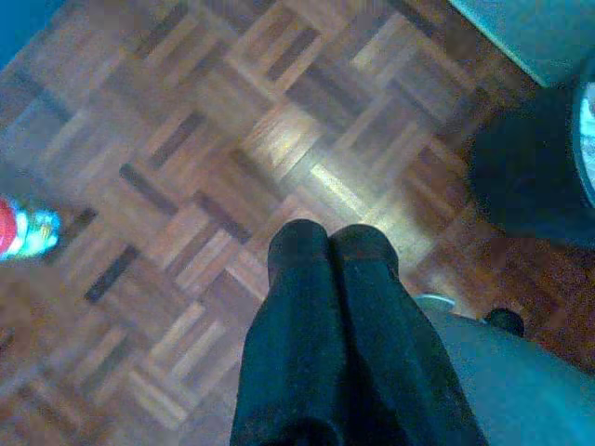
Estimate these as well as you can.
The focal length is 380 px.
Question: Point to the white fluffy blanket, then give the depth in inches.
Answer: The camera can't see the white fluffy blanket from here.

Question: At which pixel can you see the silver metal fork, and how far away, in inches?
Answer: The camera can't see the silver metal fork from here.

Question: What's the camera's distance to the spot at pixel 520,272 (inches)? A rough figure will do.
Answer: approx. 25 inches

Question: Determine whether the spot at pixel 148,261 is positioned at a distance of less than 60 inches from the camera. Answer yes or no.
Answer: yes

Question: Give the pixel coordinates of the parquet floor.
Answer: 185,185

